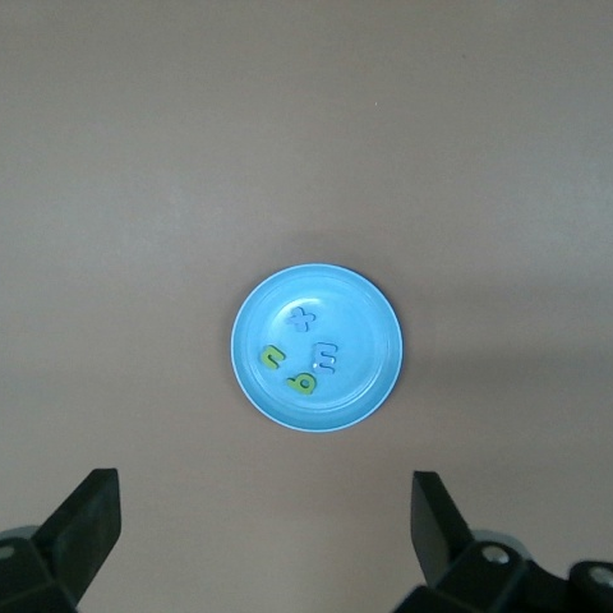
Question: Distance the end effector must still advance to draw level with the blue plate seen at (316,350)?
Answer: 43.3 centimetres

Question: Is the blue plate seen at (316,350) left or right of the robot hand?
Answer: Right

